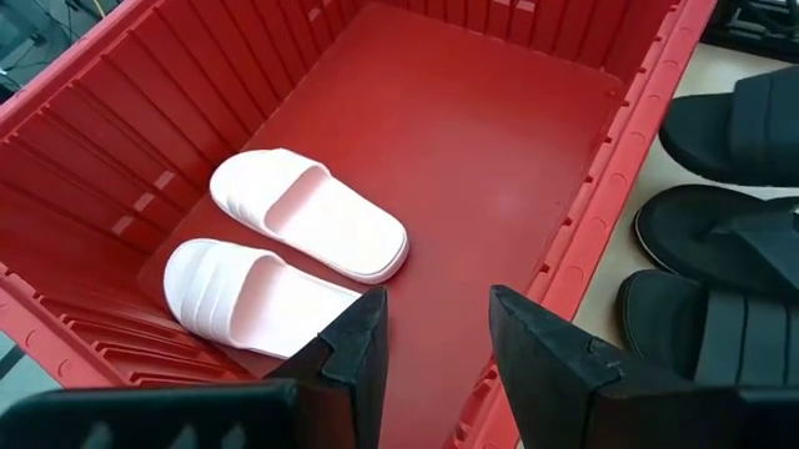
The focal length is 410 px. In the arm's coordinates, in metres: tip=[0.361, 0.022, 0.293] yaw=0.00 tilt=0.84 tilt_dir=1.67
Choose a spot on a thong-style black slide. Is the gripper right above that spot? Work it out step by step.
Thong-style black slide: at (717, 235)
Where the gripper would land: (452, 398)
Offset right in the picture ≈ 0.249 m
Offset up in the picture ≈ 0.130 m
Picture right, in the arm's axes = (cos(yaw), sin(yaw)) = (cos(0.00), sin(0.00)) = (1.000, 0.000)
Picture up, in the arm's axes = (-sin(yaw), cos(yaw)) = (0.000, 1.000)
Move = offset right × picture right + offset up × picture up = 0.249 × (1.000, 0.000) + 0.130 × (0.000, 1.000) = (0.249, 0.130) m
New position = tip + move = (0.361, 0.022) + (0.249, 0.130) = (0.610, 0.152) m
Distance to move = √(0.249² + 0.130²) = 0.281 m
Lined up (within 0.02 m)? 0.281 ≥ 0.02, so no
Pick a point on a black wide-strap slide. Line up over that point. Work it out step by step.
Black wide-strap slide: at (714, 334)
Where the gripper would land: (452, 398)
Offset right in the picture ≈ 0.206 m
Offset up in the picture ≈ 0.037 m
Picture right, in the arm's axes = (cos(yaw), sin(yaw)) = (cos(0.00), sin(0.00)) = (1.000, 0.000)
Picture up, in the arm's axes = (-sin(yaw), cos(yaw)) = (0.000, 1.000)
Move = offset right × picture right + offset up × picture up = 0.206 × (1.000, 0.000) + 0.037 × (0.000, 1.000) = (0.206, 0.037) m
New position = tip + move = (0.361, 0.022) + (0.206, 0.037) = (0.567, 0.059) m
Distance to move = √(0.206² + 0.037²) = 0.209 m
Already lined up (within 0.02 m)? 0.209 ≥ 0.02, so no
